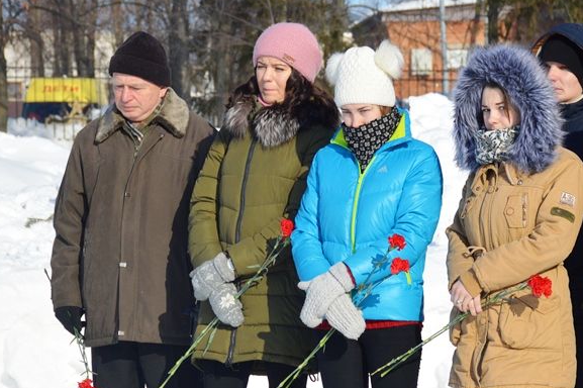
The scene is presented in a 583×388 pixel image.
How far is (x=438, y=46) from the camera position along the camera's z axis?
2822 centimetres

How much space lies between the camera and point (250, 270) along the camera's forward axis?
4281 millimetres

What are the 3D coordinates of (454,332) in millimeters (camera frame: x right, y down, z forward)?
(544, 466, 4045)

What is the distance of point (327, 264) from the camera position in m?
4.11

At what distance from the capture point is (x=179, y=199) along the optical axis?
4.72 meters

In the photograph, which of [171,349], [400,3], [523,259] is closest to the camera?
[523,259]

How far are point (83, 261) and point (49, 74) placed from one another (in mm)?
39668

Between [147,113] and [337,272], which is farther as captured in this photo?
[147,113]

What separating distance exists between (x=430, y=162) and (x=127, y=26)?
2034cm

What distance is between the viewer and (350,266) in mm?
3990

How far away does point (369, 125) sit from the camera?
4.13 metres

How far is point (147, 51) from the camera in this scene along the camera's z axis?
4.73 metres

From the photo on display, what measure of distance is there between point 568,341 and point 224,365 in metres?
1.22

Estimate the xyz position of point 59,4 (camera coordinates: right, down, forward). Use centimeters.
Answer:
(-566, -462, 3031)

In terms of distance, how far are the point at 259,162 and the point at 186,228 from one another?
507 mm

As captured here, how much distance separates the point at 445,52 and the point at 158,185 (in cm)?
2185

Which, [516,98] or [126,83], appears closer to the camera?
[516,98]

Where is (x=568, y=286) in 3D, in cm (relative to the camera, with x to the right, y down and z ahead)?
(93, 31, 405)

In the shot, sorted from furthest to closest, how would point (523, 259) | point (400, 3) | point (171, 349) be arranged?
1. point (400, 3)
2. point (171, 349)
3. point (523, 259)

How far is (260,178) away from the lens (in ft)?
14.3

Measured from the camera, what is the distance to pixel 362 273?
13.1 feet

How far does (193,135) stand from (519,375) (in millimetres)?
1700

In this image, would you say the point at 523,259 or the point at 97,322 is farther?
the point at 97,322
